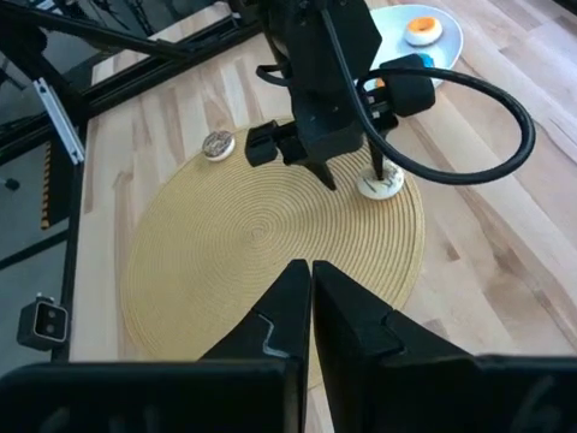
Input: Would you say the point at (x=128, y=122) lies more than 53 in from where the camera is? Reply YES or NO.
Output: NO
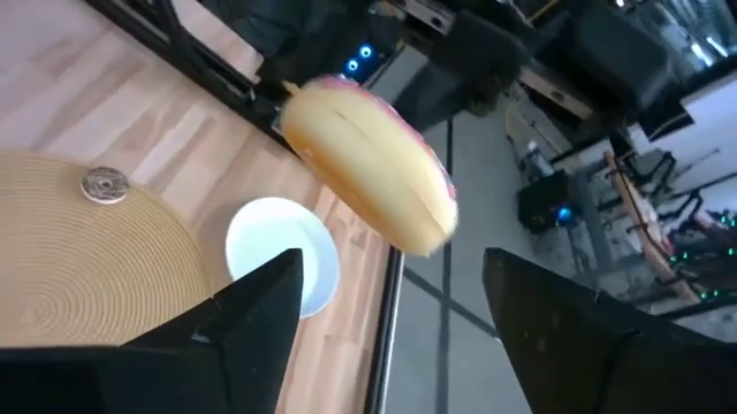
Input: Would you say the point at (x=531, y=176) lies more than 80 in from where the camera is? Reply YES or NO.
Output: YES
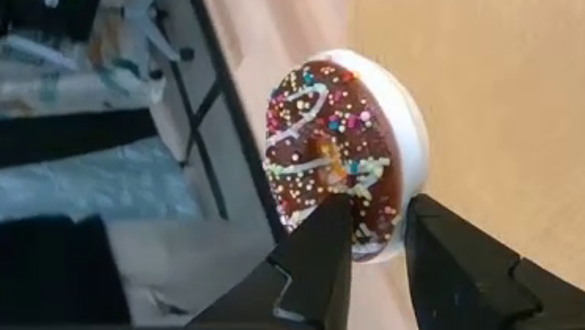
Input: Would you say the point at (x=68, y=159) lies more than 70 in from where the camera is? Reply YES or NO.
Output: YES
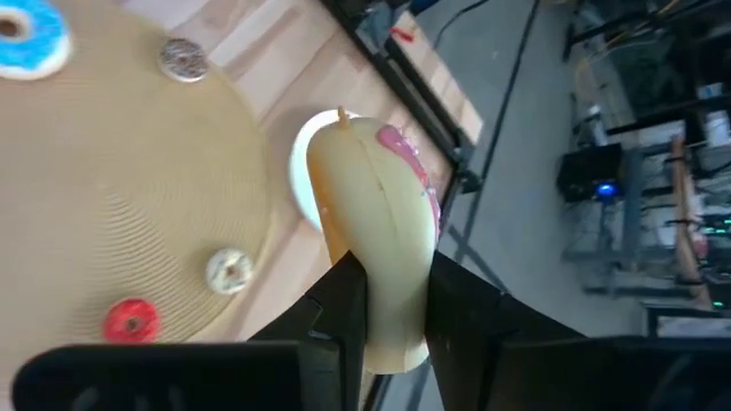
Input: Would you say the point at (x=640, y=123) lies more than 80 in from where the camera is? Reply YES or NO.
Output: YES
